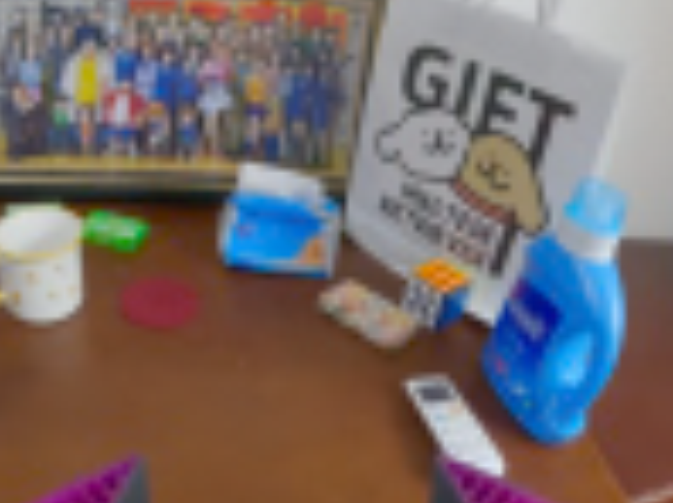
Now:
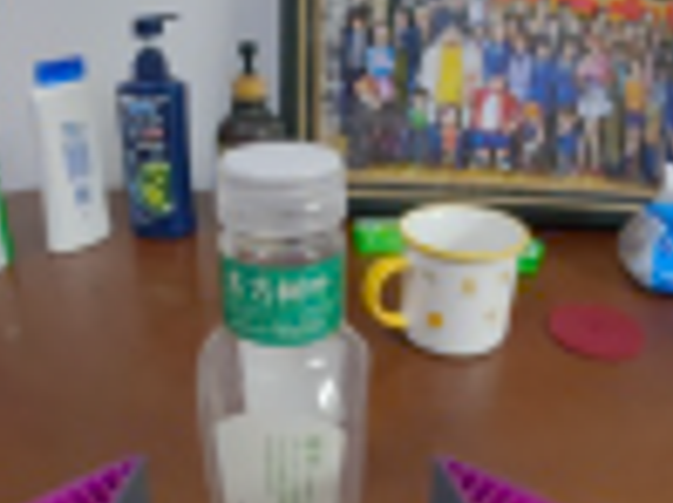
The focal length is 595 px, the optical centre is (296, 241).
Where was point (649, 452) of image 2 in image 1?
[151, 404]
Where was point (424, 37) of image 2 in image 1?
[66, 51]
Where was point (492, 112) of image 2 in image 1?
[122, 110]
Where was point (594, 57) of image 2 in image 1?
[216, 60]
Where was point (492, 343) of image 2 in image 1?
[66, 312]
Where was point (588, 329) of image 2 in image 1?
[152, 301]
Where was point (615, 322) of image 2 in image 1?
[180, 295]
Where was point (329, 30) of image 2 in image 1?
out of view
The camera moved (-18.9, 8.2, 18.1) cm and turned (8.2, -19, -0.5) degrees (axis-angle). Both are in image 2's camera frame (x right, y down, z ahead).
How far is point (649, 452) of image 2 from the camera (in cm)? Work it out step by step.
Same point in image 1: (151, 404)
Lens distortion: too large to triangulate
Estimated depth ≈ 31.3 cm
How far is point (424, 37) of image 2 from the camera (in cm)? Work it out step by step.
Same point in image 1: (66, 51)
Lens distortion: too large to triangulate
Estimated depth ≈ 62.7 cm
